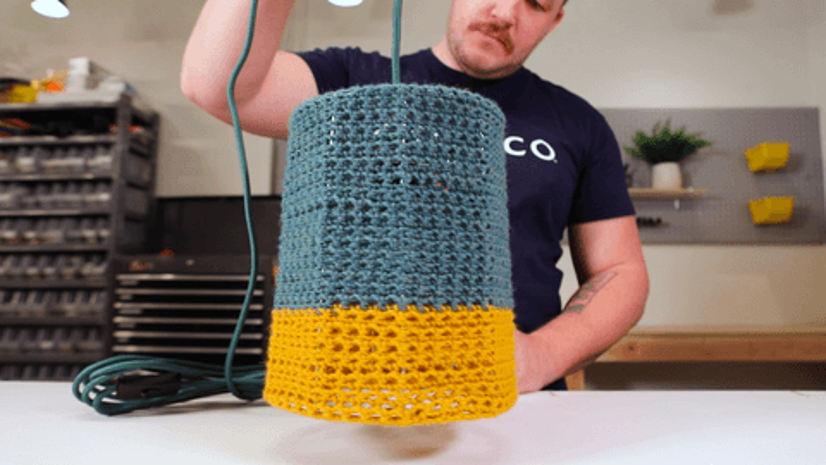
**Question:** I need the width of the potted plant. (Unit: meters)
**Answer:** 0.25

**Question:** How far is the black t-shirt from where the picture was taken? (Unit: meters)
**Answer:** 0.75

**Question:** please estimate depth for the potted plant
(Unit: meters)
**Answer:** 2.13

